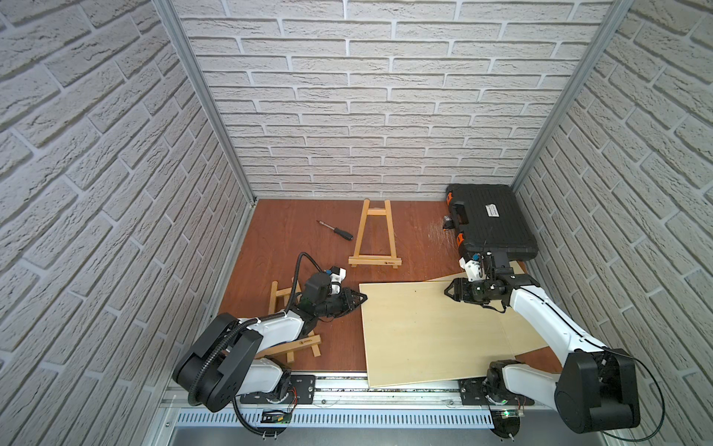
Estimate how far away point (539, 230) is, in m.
1.053
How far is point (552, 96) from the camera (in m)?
0.914
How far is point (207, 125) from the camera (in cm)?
92.1
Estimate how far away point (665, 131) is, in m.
0.599
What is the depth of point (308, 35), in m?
0.773
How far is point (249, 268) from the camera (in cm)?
100.7
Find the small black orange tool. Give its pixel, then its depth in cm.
(448, 224), 113.1 cm
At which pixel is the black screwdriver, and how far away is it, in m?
(345, 235), 1.090 m
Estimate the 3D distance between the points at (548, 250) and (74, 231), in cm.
131.8
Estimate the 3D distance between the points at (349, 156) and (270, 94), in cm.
35.4
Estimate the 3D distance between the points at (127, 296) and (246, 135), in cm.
65.5
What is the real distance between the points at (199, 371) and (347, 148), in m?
0.865
